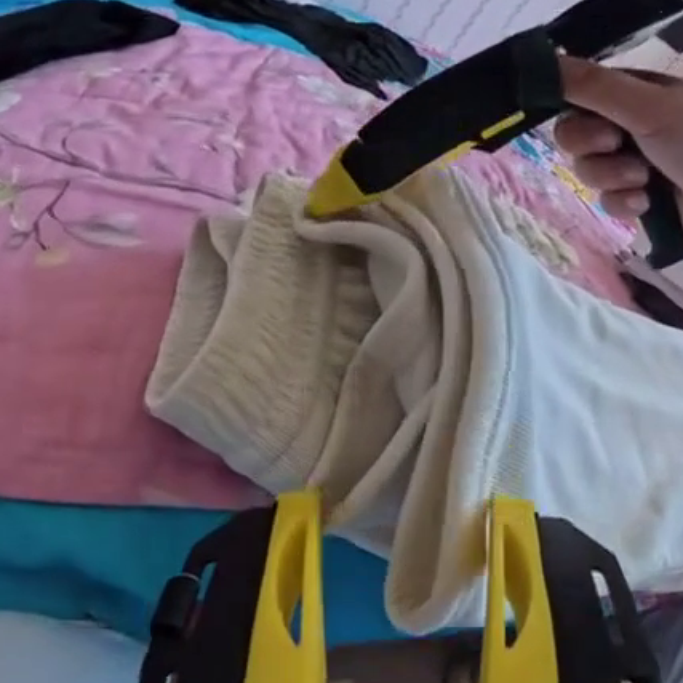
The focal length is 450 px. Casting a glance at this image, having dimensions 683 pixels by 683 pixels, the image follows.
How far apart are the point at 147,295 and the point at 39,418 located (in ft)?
0.288

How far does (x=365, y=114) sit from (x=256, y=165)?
318mm

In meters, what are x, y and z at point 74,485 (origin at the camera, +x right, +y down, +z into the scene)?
(-0.123, 0.055, 0.180)

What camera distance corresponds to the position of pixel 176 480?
0.654ft

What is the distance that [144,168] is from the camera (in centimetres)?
31.8

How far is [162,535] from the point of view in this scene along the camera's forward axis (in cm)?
19.0

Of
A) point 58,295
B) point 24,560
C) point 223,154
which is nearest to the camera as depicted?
point 24,560

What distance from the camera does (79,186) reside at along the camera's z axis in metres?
0.281

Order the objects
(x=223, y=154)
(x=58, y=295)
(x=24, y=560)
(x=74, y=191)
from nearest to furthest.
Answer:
(x=24, y=560), (x=58, y=295), (x=74, y=191), (x=223, y=154)

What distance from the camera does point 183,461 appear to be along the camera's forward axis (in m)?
0.205

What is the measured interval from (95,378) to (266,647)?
0.180 meters

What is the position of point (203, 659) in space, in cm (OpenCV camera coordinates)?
(-2.7, 5.3, 6.4)

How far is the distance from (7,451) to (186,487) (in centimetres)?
8.8

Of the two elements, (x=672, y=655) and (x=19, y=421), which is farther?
(x=672, y=655)

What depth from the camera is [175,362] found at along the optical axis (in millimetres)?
205

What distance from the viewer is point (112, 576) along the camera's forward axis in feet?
0.583

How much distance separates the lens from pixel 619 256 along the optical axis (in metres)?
0.749

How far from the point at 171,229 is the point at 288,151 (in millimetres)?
187

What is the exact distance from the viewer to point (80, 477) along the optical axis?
0.600 feet

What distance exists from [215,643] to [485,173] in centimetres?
72.0

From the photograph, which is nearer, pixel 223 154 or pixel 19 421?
pixel 19 421

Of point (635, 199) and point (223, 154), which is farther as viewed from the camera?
point (223, 154)

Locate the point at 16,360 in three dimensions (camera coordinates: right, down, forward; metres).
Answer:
(-0.158, -0.003, 0.195)
